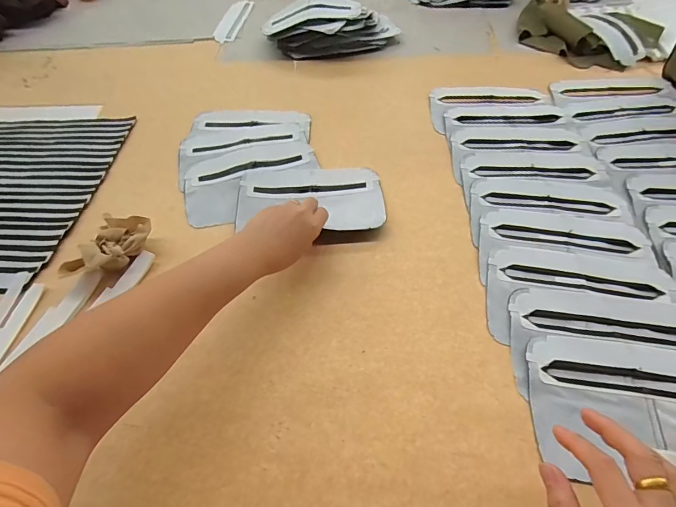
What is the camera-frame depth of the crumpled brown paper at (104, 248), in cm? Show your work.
Edges: (59, 272), (149, 218)
Actual span across the view ~ 12.7 cm
Span in pixels = sqrt((149 - 59)**2 + (272 - 218)**2) = 105 px
Focal length ~ 380 px
Distance from the camera = focal length * actual span / span in pixels = 380 * 12.7 / 105 = 46.0 cm
